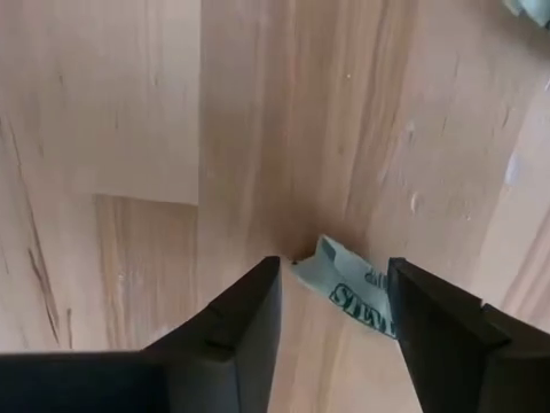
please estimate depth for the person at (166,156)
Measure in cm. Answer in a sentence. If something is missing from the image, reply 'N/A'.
N/A
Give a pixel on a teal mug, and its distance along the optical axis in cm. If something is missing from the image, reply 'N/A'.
N/A
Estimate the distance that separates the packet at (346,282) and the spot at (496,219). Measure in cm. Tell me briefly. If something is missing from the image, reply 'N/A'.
Somewhere around 4.8 cm.
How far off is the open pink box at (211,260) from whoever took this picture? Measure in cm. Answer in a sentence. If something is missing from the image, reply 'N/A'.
N/A
